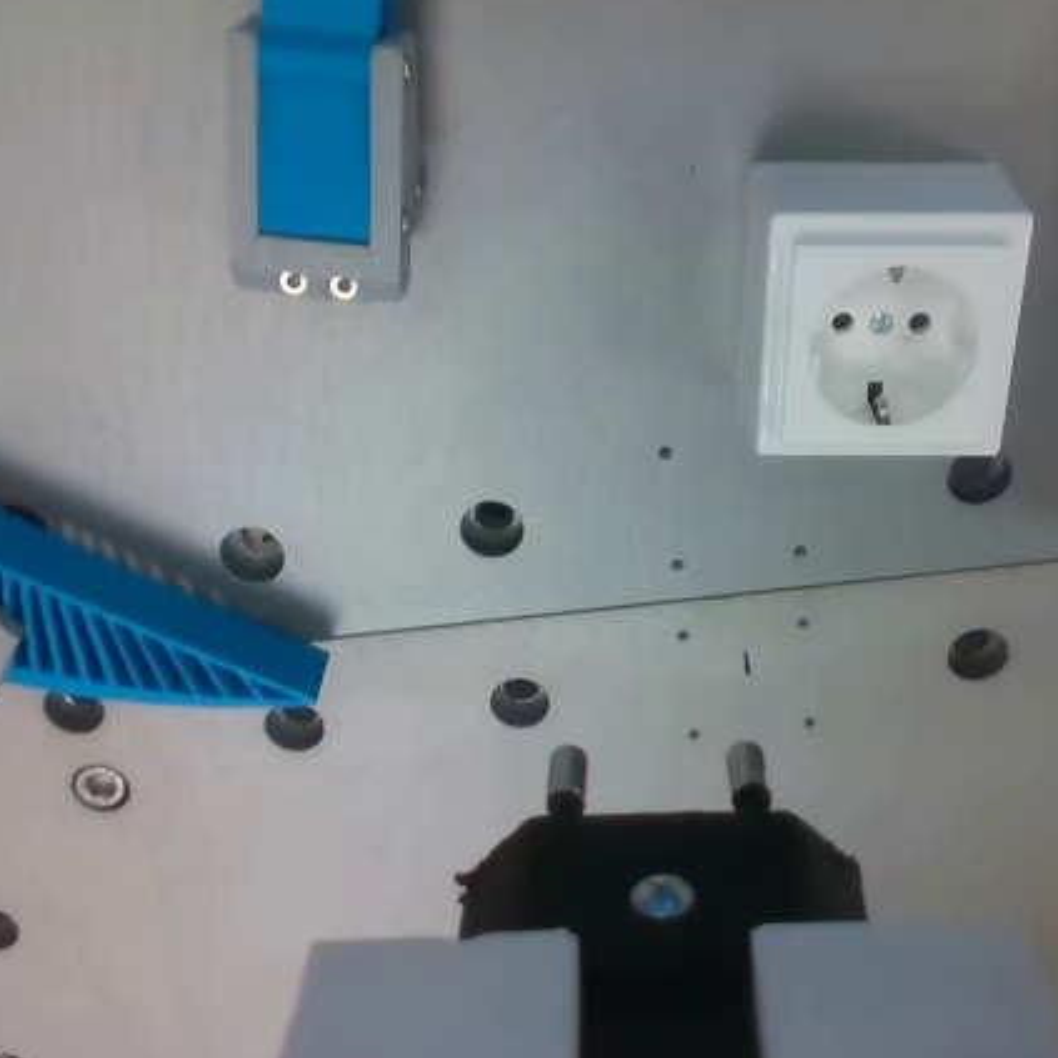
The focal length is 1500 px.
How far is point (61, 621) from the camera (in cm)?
41.6
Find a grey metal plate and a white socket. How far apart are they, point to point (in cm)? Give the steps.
Grey metal plate: pixel (36, 306), depth ~ 40.5 cm
White socket: pixel (886, 268), depth ~ 35.7 cm
Gap across the image ~ 21.9 cm
Depth gap = 40.5 - 35.7 = 4.8 cm
Distance = sqrt(gap across the image**2 + depth gap**2) = sqrt(21.9**2 + 4.8**2) = 22.4 cm
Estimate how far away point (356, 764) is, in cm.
47.5
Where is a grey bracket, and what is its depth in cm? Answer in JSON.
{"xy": [381, 268], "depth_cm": 36.0}
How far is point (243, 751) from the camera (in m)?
0.472
